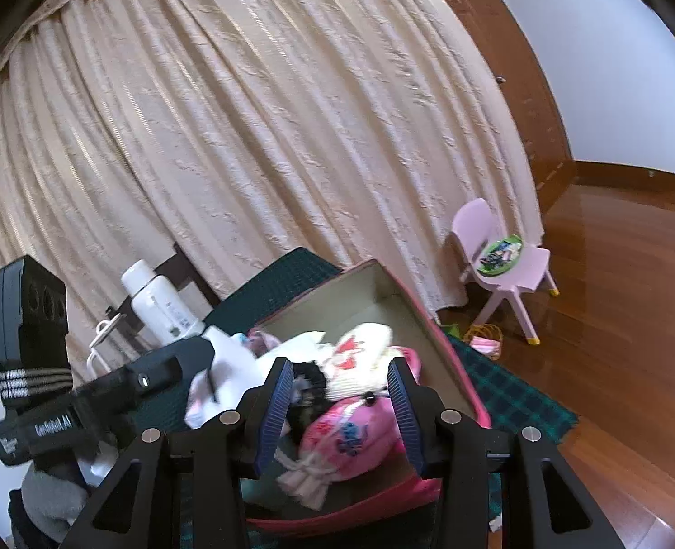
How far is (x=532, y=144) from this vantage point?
1.30 m

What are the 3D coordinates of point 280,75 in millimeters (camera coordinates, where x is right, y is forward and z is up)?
(-179, 702, 627)

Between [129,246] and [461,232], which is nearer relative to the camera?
[129,246]

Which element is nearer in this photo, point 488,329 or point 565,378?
point 565,378

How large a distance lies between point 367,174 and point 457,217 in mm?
360

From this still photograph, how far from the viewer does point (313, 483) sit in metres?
0.12

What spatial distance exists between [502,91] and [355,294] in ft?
5.32

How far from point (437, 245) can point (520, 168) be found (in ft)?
2.01

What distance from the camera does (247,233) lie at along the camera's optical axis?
87.1 centimetres

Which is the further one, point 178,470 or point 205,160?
point 205,160

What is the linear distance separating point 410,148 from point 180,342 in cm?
100.4

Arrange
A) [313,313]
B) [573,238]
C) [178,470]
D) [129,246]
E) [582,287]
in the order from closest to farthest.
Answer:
[178,470], [313,313], [129,246], [582,287], [573,238]

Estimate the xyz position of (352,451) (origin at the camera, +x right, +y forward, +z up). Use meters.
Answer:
(0.008, 0.134, -0.099)

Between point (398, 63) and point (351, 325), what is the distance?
1.00m

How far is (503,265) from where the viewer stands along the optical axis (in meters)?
0.92

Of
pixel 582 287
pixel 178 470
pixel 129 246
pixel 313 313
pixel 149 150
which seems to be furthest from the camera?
pixel 582 287

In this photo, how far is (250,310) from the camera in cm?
55.8

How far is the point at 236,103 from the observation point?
68.2 cm

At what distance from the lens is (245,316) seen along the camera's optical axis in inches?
21.77

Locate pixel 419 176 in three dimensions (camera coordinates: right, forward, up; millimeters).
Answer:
(294, 944, 360)

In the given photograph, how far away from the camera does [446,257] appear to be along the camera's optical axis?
109.5 centimetres

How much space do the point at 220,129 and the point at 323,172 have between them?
352 millimetres

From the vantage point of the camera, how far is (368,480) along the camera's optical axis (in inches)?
5.95
